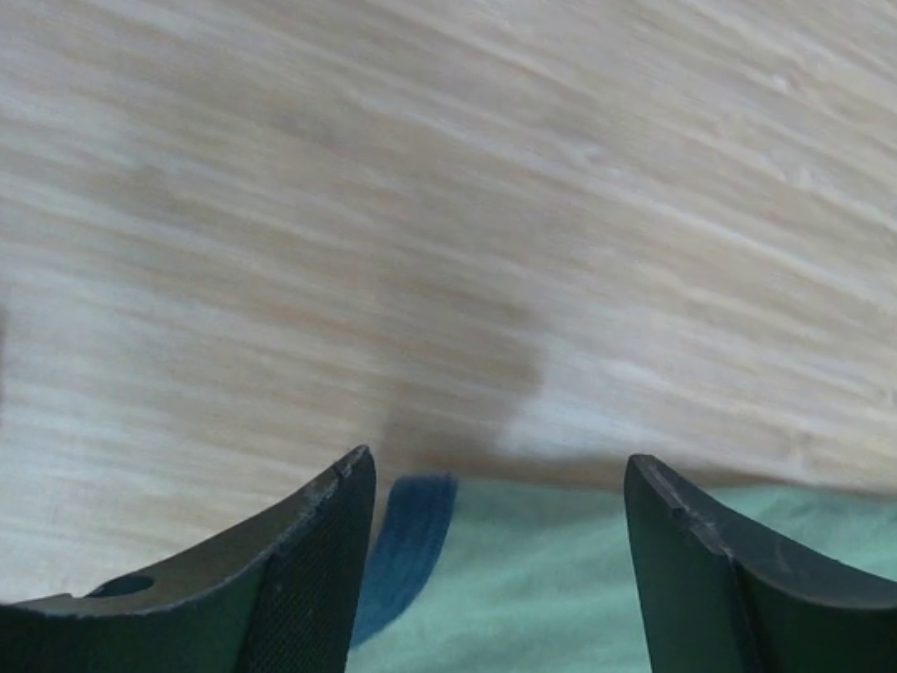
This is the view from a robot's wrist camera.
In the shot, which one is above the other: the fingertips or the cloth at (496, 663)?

the fingertips

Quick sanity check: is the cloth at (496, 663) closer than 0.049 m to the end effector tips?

no

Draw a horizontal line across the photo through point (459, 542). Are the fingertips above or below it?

above

